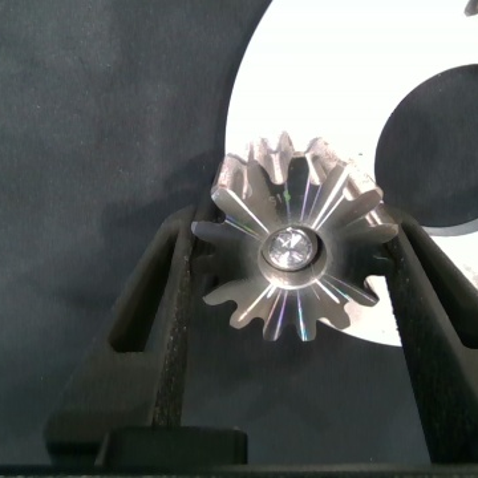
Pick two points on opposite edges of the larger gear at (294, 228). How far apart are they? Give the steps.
Physical span ≈ 5.6 cm
Edges: (265, 337), (319, 140)
Span in the image = √((319 − 265)² + (337 − 140)²) = 204 px
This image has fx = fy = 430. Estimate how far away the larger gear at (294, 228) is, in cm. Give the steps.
Depth = focal length × physical span ÷ span in the image = 430 × 5.6 ÷ 204 = 11.8 cm
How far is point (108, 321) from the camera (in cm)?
8.2
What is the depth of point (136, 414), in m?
0.066
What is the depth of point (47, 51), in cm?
12.0
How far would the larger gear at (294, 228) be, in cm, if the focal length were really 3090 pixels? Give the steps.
Depth = focal length × physical span ÷ span in the image = 3090 × 5.6 ÷ 204 = 84.8 cm
